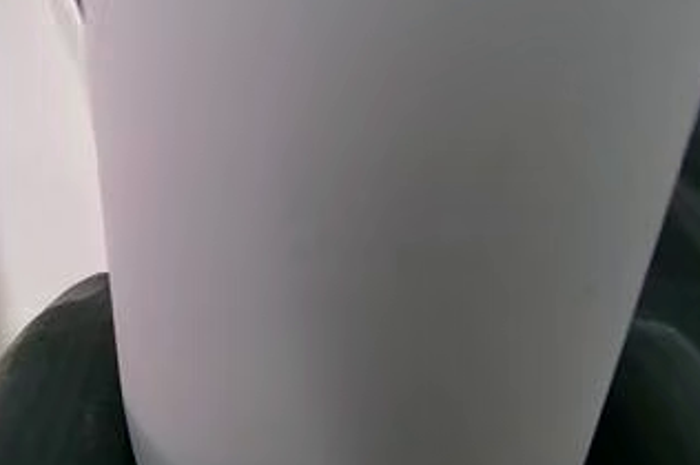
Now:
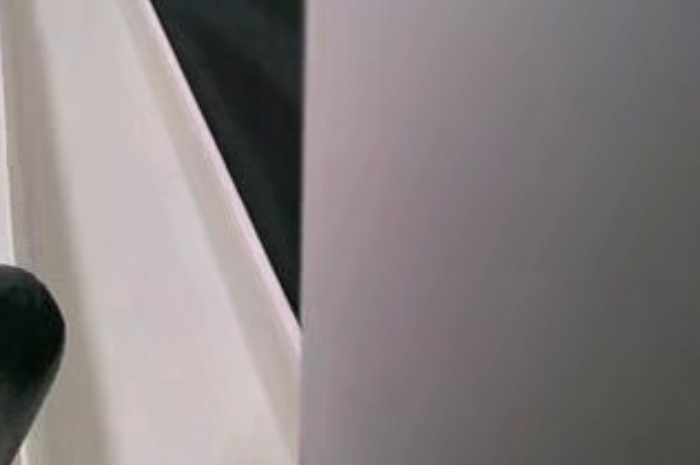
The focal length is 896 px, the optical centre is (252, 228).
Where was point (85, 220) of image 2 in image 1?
out of view
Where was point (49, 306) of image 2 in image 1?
on the gripper
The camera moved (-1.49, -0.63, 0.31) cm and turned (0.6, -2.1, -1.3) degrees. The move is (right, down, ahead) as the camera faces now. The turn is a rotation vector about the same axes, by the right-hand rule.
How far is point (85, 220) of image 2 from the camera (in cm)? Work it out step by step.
Match in image 1: out of view, so can't triangulate
Depth by eye ≈ 23.8 cm
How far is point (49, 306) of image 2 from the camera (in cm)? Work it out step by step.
Match in image 1: it moves with the camera, so can't triangulate
Depth by eye ≈ 9.2 cm
